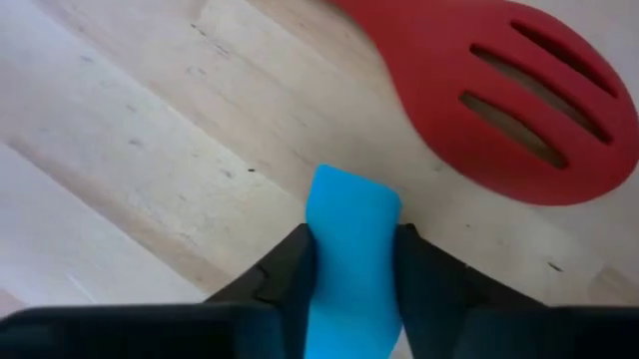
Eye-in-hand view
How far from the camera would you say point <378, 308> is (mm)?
96 mm
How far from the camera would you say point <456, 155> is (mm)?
103 mm
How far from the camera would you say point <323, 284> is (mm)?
97 mm
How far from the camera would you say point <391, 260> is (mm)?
96 mm
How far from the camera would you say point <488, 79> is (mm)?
98 mm
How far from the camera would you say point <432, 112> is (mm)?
101 mm
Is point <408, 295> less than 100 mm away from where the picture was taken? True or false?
true
